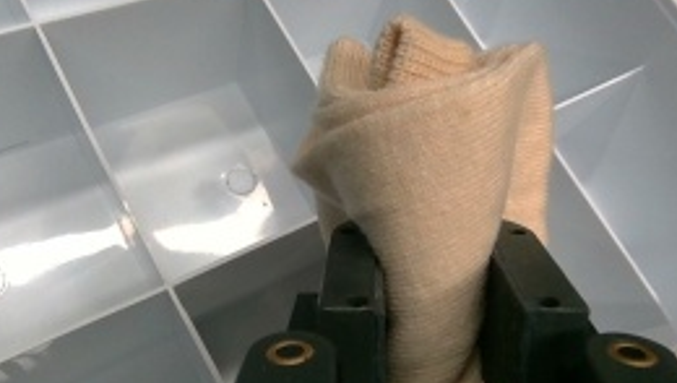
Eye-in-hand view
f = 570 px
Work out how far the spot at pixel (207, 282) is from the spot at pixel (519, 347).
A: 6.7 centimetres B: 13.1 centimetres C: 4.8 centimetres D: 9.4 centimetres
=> D: 9.4 centimetres
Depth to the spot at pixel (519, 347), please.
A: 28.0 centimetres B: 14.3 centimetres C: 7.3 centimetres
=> C: 7.3 centimetres
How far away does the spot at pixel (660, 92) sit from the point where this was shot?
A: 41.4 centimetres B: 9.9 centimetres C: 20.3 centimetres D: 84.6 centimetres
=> C: 20.3 centimetres
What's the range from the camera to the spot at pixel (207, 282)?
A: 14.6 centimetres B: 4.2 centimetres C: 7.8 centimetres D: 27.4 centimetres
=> A: 14.6 centimetres
